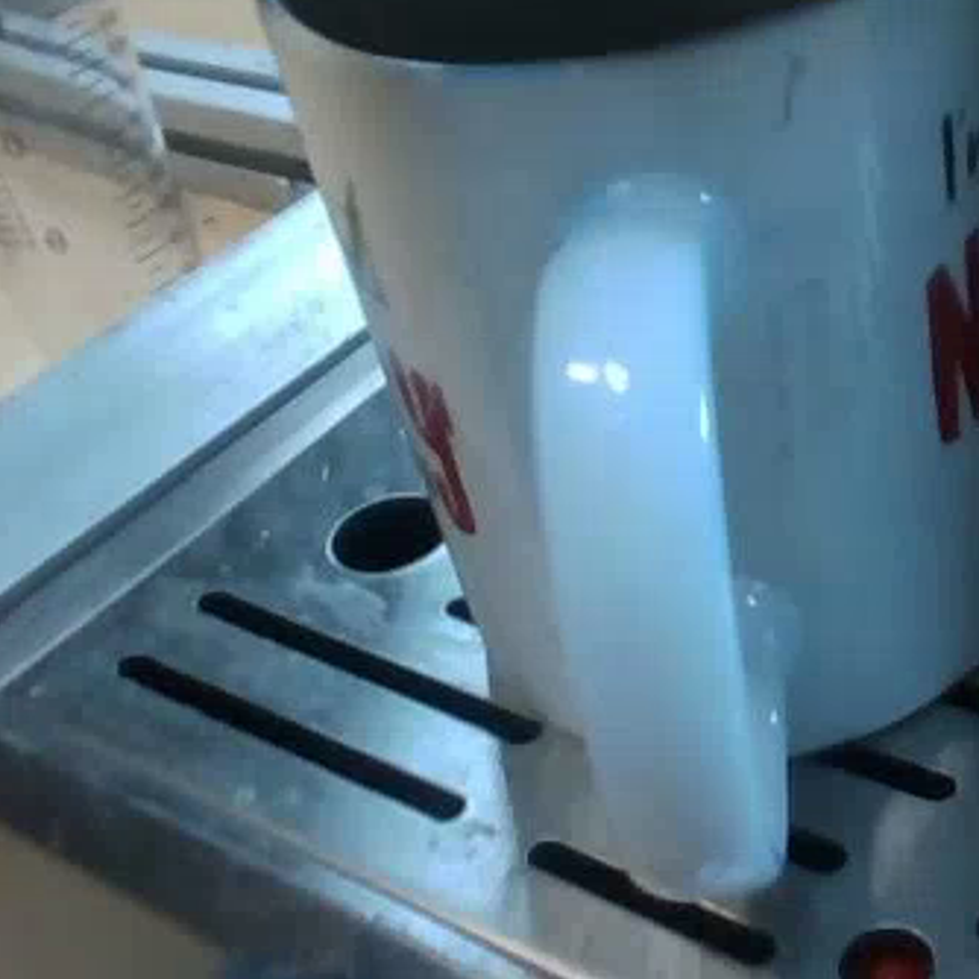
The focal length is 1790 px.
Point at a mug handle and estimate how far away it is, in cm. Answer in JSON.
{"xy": [655, 587], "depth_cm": 15.4}
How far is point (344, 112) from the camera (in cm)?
18.0
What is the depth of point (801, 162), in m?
0.174
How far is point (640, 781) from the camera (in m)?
0.168
